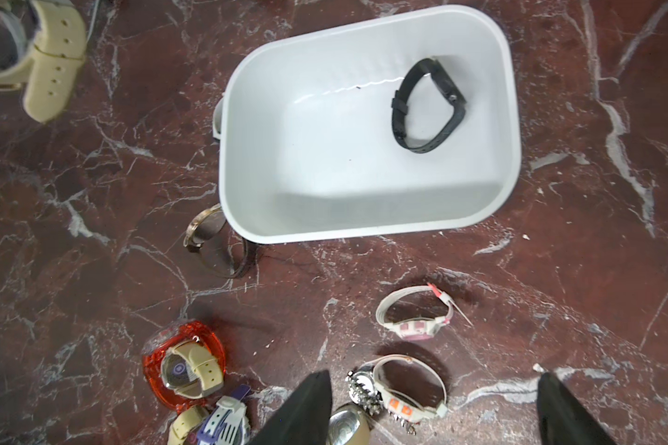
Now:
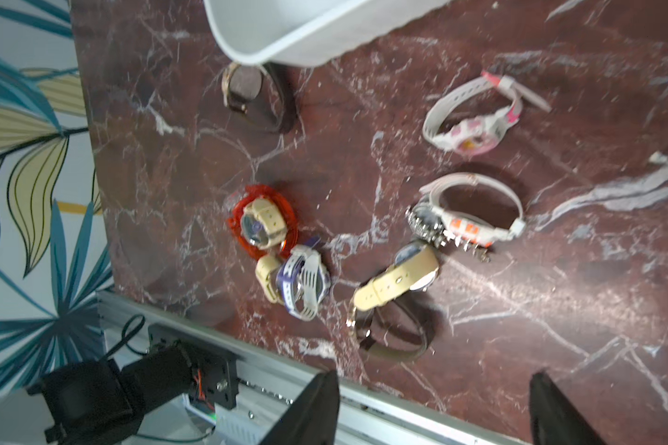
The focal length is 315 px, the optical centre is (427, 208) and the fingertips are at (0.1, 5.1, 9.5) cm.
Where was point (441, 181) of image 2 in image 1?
[383, 358]
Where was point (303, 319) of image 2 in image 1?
out of view
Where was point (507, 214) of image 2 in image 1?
[433, 391]
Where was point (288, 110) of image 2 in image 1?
[249, 260]
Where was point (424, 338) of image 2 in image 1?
out of view
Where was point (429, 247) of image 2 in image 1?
[363, 414]
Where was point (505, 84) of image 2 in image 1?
[444, 298]
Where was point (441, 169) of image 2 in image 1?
[384, 343]
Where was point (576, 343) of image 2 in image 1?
out of view
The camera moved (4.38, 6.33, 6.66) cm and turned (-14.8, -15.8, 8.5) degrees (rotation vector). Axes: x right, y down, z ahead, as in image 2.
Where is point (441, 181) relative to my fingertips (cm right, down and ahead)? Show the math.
Match in image 1: (383, 358)
Lens distortion: small, but non-square pixels can throw off triangulation
Estimated depth ≈ 22.1 cm
Right of the camera = (x - centre x) * depth / focal length = (441 - 427) * 22.1 / 315 = 1.0 cm
Down from the camera = (y - centre y) * depth / focal length = (181 - 208) * 22.1 / 315 = -1.9 cm
Offset = (right, down, depth) - fingertips = (1.0, -1.9, 22.1) - (0.1, 5.1, 9.5) = (0.9, -7.0, 12.6) cm
Is that point where the fingertips would close? no
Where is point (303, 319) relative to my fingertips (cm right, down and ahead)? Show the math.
Match in image 1: out of view, so can't triangulate
Estimated depth ≈ 29.9 cm
Right of the camera ≈ -11.8 cm
Down from the camera ≈ 9.8 cm
Offset = (right, down, depth) - fingertips = (-11.8, 9.8, 29.9) - (0.1, 5.1, 9.5) = (-11.9, 4.7, 20.4) cm
Is that point where the fingertips would close? no
